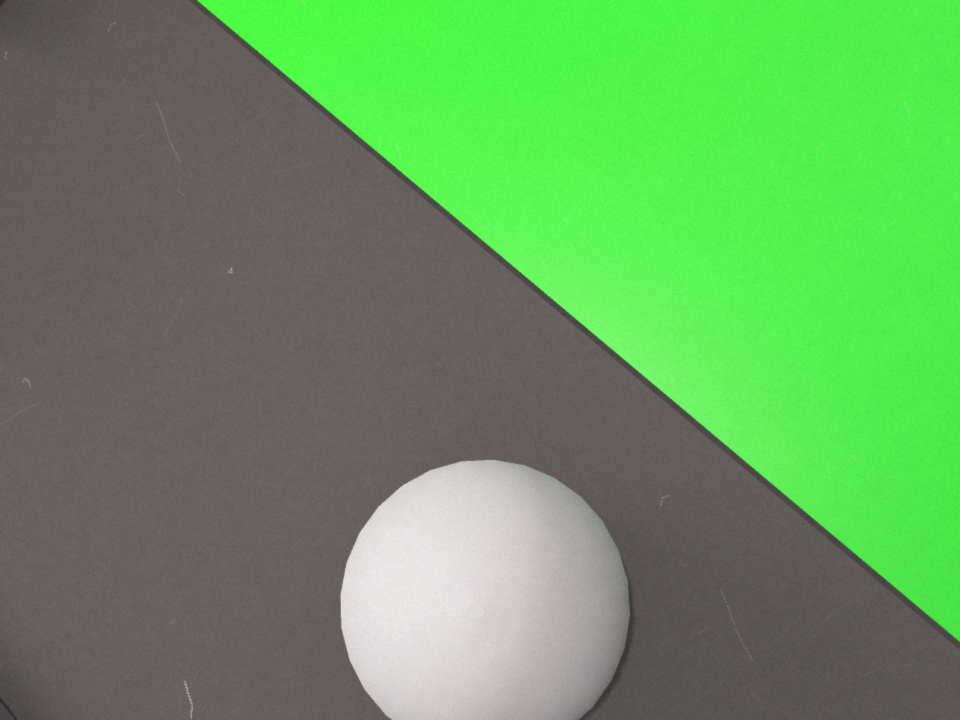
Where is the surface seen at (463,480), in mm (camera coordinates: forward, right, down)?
(279, -4, 27)

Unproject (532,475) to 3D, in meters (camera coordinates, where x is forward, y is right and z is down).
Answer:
(0.286, 0.012, 0.027)

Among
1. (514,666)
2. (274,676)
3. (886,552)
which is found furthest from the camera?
(886,552)

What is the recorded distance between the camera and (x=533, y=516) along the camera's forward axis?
27.1 centimetres

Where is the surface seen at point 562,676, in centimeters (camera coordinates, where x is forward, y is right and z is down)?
(26.5, 1.8, 6.8)

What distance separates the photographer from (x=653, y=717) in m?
0.320

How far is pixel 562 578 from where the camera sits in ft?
0.872

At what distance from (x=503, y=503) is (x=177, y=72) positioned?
0.170 m

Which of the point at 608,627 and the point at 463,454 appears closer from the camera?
the point at 608,627

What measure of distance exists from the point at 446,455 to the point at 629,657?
72 mm

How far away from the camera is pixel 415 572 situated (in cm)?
26.6

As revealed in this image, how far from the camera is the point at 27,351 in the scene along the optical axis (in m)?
0.346

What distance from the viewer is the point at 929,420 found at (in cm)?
125.8

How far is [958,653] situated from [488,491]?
5.38 inches

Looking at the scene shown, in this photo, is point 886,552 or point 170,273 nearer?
point 170,273

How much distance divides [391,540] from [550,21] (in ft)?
3.792

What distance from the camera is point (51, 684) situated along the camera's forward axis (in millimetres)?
332

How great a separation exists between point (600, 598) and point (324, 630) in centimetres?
9.1

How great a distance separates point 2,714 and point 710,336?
1.035 meters

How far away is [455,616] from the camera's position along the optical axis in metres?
0.260

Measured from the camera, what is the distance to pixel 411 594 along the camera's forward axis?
0.264m

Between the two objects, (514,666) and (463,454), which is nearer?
(514,666)

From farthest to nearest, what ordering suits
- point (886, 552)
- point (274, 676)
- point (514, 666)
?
point (886, 552) → point (274, 676) → point (514, 666)
